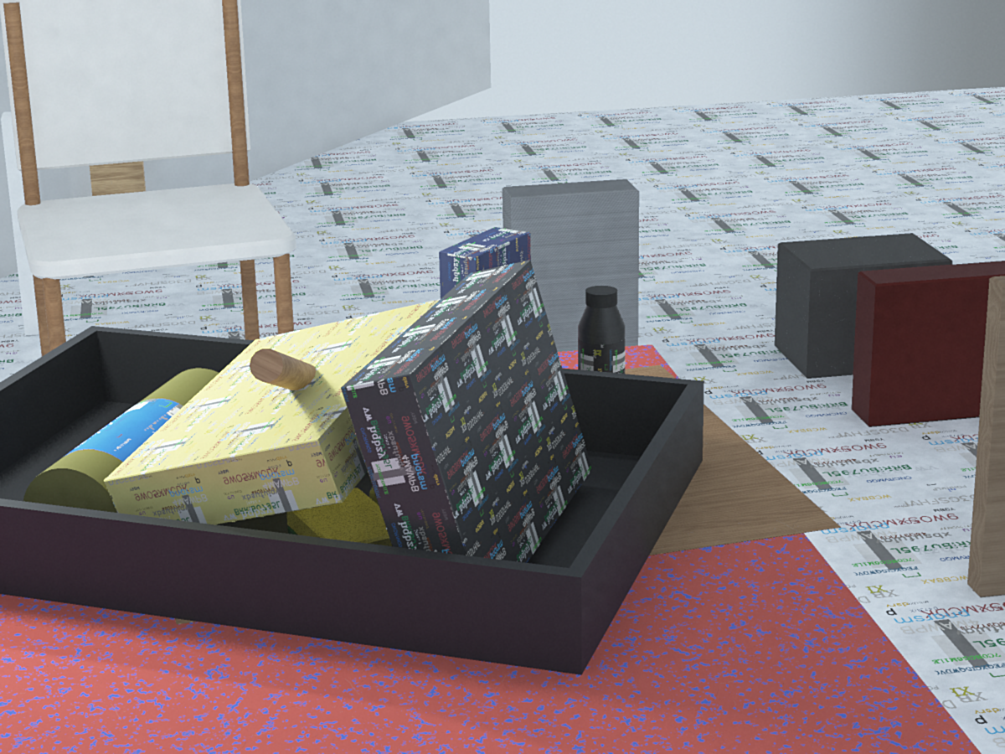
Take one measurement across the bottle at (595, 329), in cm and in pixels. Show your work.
True size ≈ 4.3 cm
Edge pixels: (578, 329), (624, 329)
Size in pixels = 624 - 578 = 46 px
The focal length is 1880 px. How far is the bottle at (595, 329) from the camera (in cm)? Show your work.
Distance from the camera = focal length * true size / size in pixels = 1880 * 4.3 / 46 = 175.7 cm
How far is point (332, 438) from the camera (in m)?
1.365
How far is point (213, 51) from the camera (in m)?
3.395
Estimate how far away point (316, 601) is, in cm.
135.0
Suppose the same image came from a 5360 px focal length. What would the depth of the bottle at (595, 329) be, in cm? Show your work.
Distance from the camera = focal length * true size / size in pixels = 5360 * 4.3 / 46 = 501.0 cm
